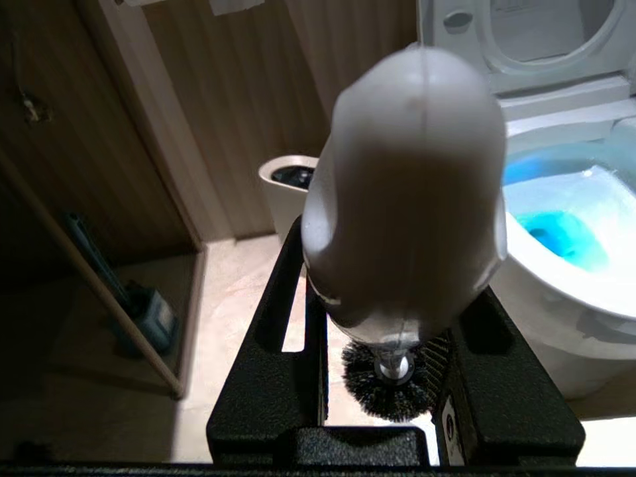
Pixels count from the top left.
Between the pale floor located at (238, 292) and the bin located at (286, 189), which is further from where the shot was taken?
My answer is the pale floor.

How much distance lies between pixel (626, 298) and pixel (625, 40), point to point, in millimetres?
Roughly 465mm in a straight line.

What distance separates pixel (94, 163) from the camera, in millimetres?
Looks like 1047mm.

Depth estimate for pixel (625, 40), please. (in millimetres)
Around 684mm.

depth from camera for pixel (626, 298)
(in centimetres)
Close to 48cm.

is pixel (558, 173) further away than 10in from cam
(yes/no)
yes

